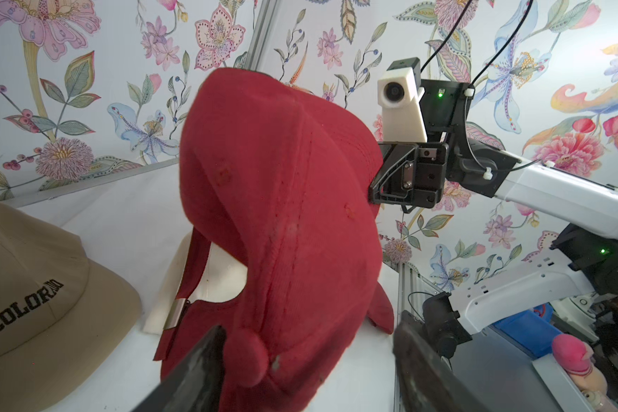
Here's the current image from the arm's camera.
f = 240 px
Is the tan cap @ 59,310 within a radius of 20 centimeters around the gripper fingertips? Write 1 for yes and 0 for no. 0
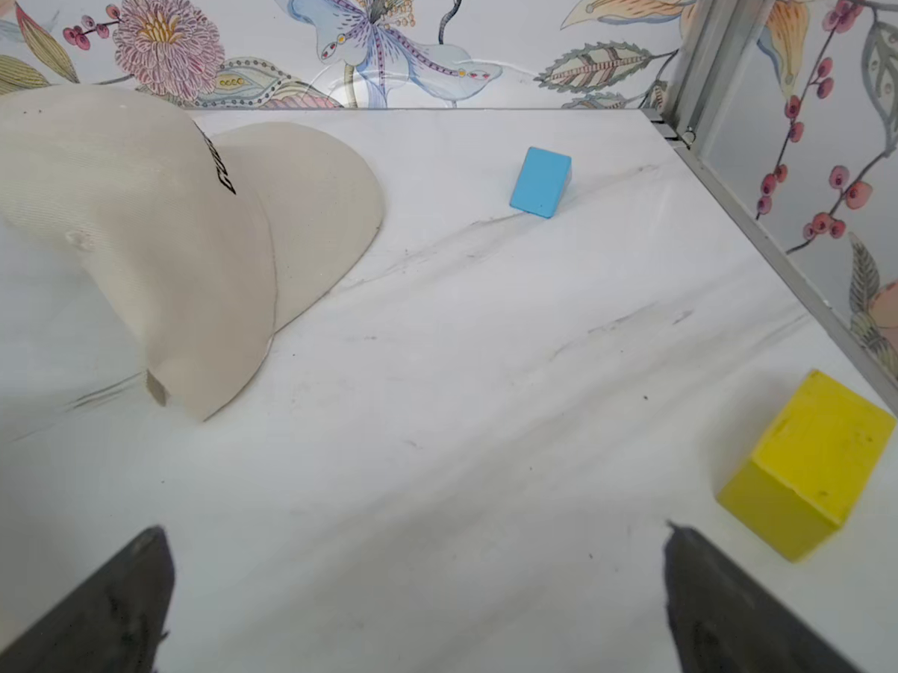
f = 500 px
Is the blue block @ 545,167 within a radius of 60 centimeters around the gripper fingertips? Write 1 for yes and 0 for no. 1
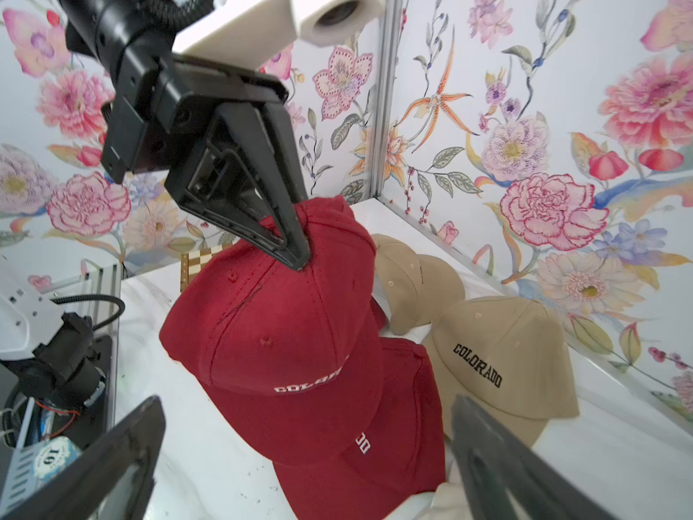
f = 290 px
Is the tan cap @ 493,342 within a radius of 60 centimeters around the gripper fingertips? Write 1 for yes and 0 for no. 1
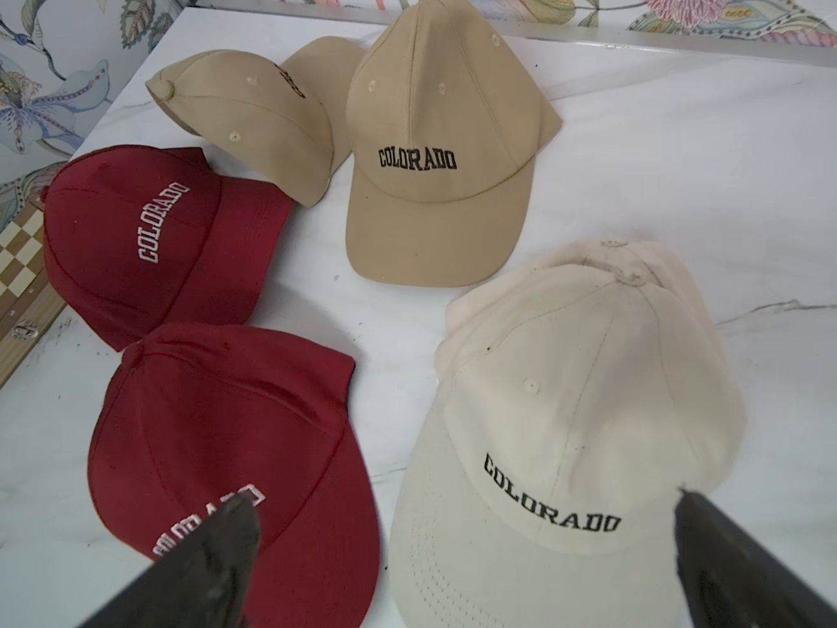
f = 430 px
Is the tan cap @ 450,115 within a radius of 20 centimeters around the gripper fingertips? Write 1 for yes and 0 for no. 0
